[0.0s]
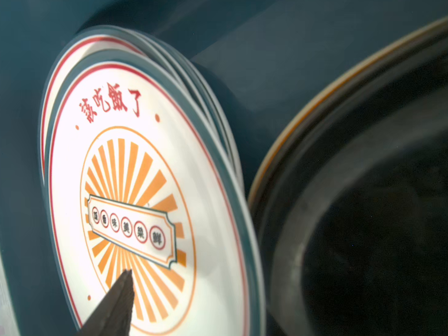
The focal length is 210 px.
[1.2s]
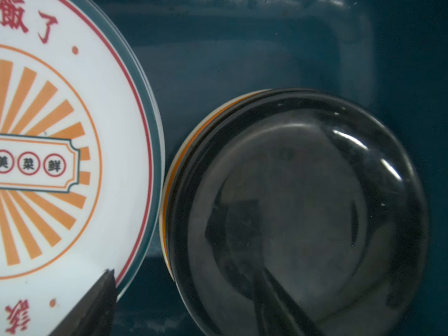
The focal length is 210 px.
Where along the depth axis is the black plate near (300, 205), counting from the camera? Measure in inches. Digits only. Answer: 5.2
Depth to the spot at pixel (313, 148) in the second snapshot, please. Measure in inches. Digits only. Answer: 5.2
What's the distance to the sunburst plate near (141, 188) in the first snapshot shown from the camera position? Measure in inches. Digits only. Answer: 4.3
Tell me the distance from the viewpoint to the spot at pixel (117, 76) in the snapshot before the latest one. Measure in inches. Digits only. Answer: 3.7
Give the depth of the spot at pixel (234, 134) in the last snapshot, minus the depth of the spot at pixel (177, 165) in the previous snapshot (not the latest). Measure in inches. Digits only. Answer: 0.9
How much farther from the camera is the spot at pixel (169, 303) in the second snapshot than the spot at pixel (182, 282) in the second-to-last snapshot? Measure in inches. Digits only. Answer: 1.6
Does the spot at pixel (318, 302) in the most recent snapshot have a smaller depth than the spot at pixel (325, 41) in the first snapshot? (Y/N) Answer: N
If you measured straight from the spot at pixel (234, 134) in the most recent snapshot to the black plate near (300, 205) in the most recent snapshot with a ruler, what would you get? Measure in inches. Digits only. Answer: 2.2
